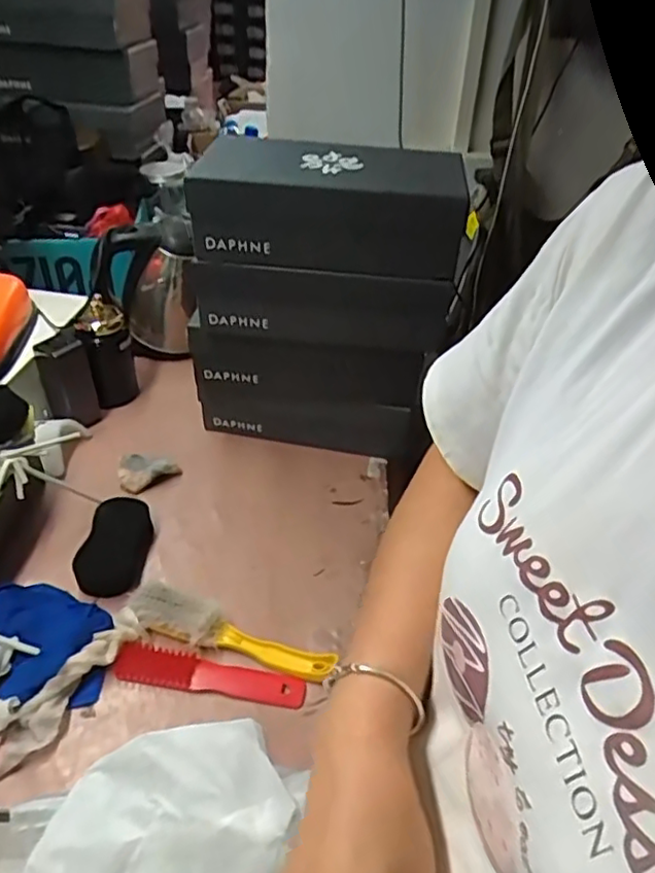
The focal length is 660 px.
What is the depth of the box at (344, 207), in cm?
73.9
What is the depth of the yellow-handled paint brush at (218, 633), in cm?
68.0
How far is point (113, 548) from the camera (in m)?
0.75
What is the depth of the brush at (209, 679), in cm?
65.8
